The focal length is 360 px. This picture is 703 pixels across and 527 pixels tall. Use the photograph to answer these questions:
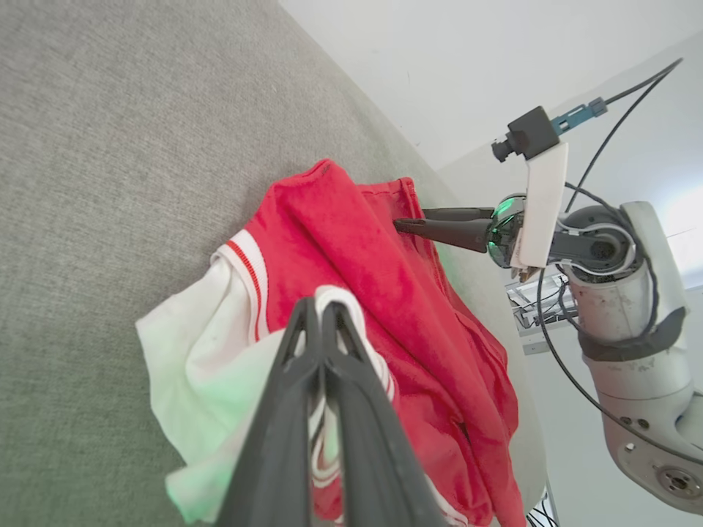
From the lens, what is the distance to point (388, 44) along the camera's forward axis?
22.32 inches

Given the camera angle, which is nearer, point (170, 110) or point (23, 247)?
point (23, 247)

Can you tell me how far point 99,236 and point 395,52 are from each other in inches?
23.12

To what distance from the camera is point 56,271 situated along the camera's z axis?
113 millimetres

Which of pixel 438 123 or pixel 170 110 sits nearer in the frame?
pixel 170 110

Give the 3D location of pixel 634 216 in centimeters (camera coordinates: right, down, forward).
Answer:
(22.0, -3.7, 29.4)

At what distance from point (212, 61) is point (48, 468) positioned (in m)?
0.21

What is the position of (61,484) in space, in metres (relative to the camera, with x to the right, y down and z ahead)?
(-0.091, 0.070, 0.105)

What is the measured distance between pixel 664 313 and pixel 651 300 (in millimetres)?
17

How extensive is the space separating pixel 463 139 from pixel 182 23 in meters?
0.68

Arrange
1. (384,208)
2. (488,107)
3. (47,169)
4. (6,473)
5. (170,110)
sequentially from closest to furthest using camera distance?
1. (6,473)
2. (47,169)
3. (170,110)
4. (384,208)
5. (488,107)

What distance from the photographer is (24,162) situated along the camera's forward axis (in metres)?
0.11

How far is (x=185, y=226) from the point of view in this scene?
154mm

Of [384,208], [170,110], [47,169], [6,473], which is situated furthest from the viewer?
[384,208]

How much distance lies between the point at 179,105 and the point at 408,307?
0.18 m

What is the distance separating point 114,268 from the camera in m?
0.13

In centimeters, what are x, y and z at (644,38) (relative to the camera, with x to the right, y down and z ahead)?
(47.8, -36.8, 59.4)

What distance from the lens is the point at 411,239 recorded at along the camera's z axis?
0.33 m

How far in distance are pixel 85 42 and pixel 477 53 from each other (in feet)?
2.00

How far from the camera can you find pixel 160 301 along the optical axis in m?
0.14

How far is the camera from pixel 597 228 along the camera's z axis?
0.978 ft

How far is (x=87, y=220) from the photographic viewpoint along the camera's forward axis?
0.12m
